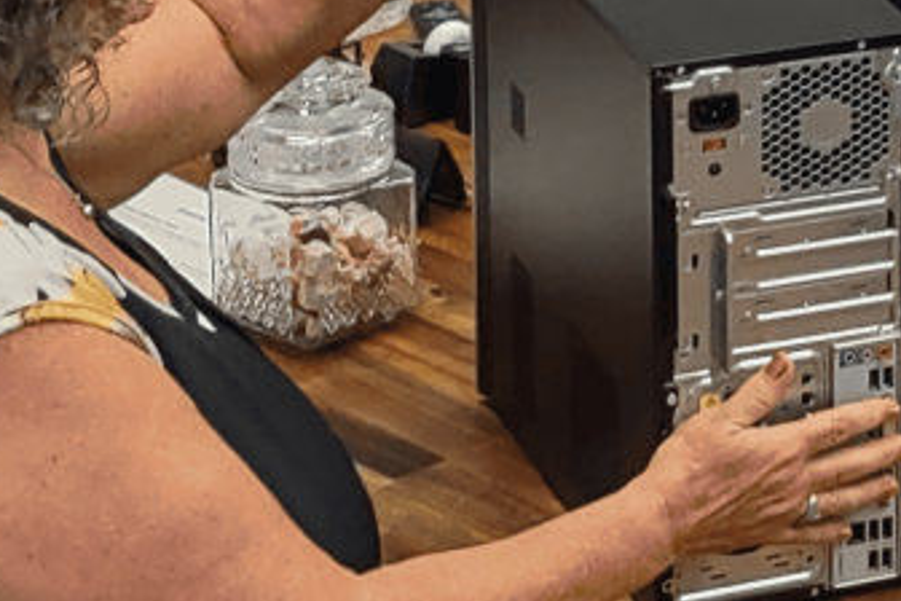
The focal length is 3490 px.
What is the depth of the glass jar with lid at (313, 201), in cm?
232.2
